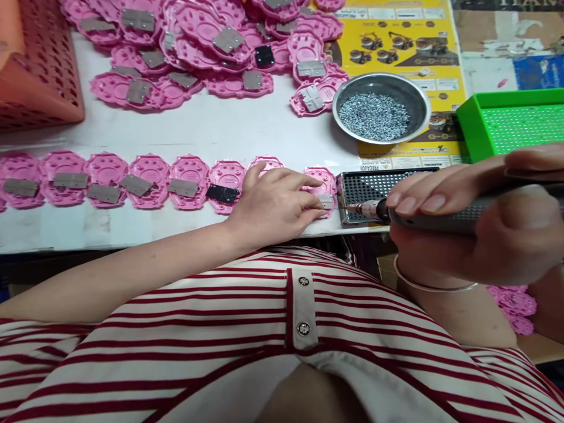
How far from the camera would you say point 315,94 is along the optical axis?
0.263m

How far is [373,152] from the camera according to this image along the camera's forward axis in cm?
27.3

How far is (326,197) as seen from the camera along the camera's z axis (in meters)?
0.255

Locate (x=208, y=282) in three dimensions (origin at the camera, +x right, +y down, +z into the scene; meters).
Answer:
(-0.062, 0.080, 0.165)

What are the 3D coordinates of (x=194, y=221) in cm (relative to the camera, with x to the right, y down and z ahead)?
(-12.0, 1.8, 26.7)

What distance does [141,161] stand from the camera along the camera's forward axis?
26.9 centimetres

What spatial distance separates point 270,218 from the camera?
0.591ft

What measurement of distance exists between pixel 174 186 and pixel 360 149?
27.0 centimetres

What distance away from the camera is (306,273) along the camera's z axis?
18.8cm

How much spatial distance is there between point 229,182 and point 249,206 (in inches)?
3.74

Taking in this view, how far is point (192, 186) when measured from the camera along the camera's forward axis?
255mm

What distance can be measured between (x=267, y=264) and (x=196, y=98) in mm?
317

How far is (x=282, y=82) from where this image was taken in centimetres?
28.1

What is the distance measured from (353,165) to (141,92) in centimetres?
31.1

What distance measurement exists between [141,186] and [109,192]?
0.041 m

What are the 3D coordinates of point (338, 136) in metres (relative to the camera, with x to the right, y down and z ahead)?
(0.084, -0.145, 0.275)

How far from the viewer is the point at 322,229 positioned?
263mm
